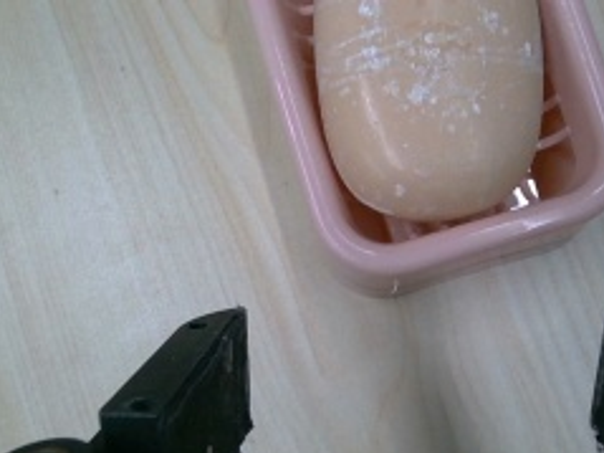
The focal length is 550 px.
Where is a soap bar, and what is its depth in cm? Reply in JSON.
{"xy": [430, 64], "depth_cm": 13.1}
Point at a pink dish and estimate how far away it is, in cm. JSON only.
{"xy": [392, 254], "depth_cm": 13.8}
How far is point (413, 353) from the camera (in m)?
0.17
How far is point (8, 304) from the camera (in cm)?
17.3
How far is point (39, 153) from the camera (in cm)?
17.7
